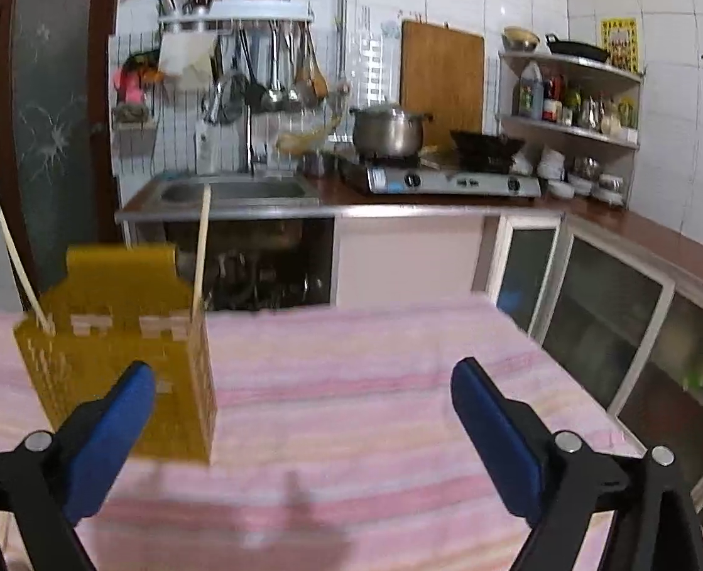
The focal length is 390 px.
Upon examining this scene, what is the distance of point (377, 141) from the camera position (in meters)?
1.183

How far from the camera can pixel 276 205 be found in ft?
3.352

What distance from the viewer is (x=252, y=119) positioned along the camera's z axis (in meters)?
1.312

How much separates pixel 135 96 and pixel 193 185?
0.471 metres

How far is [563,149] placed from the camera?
174.2cm

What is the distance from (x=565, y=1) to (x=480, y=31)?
73.0 cm

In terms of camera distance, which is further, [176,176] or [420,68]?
[420,68]

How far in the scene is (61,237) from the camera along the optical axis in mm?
1365

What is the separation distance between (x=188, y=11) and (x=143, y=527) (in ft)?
4.954

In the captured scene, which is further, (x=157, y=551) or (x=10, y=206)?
(x=10, y=206)

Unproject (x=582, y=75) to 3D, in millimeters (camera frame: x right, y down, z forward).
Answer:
(1139, -942, 1394)

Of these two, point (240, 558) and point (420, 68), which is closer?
point (240, 558)

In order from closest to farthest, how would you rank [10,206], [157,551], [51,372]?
[157,551] < [51,372] < [10,206]

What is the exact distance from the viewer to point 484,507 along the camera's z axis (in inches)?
10.39

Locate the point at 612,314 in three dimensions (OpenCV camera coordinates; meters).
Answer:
(0.942, 0.124, 1.156)

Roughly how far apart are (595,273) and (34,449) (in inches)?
59.55

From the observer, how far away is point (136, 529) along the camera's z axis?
214 millimetres

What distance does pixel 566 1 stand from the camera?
148.4 centimetres

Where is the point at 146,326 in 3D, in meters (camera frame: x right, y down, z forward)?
(-0.180, 0.040, 0.309)

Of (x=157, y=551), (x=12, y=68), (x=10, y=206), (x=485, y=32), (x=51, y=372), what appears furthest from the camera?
(x=485, y=32)

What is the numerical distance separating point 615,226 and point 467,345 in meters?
1.162

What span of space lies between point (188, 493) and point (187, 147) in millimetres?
1391

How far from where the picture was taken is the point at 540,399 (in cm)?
37.3
